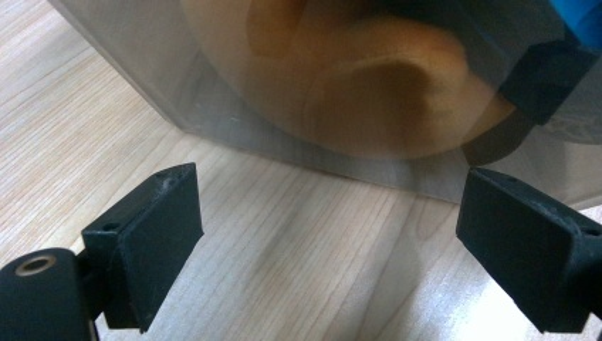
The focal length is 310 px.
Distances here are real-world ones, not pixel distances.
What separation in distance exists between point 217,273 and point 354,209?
6.3 cm

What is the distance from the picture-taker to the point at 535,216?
68 mm

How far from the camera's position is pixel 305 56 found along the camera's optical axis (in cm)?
9.2

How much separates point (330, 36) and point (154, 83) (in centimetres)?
8.3

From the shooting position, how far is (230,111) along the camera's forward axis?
12.8 centimetres

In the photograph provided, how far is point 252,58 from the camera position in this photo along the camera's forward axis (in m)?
0.099

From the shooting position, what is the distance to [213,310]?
120mm

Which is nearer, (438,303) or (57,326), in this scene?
(57,326)

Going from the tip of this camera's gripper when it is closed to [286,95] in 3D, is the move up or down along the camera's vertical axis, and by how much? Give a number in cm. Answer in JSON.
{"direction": "up", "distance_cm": 3.4}

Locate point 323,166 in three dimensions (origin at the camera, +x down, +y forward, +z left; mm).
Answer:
(-2, 142, -10)

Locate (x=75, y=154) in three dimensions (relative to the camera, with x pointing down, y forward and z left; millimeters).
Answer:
(-8, 153, 113)

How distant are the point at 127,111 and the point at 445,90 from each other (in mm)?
155

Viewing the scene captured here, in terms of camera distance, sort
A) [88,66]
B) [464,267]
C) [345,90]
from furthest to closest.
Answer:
1. [88,66]
2. [464,267]
3. [345,90]

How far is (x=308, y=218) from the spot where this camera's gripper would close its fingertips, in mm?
25

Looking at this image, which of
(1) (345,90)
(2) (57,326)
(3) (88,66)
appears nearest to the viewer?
(2) (57,326)

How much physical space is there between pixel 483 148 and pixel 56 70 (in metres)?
0.223

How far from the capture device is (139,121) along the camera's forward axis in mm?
160

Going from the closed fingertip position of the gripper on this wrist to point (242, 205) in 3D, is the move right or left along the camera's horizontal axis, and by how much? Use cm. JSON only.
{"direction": "left", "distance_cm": 3.6}

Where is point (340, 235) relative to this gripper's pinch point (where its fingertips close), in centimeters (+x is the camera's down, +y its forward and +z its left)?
(2.0, 1.7, -0.7)

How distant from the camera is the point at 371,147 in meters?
0.121

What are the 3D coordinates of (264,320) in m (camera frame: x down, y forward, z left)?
(0.057, 0.117, 0.014)

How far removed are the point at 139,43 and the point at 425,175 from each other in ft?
0.392

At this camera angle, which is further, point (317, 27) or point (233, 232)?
point (233, 232)

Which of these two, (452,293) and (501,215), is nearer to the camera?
(501,215)

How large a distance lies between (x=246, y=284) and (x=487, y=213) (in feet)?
0.294

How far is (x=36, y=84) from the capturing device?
0.574 ft

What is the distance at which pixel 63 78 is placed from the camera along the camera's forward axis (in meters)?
0.176
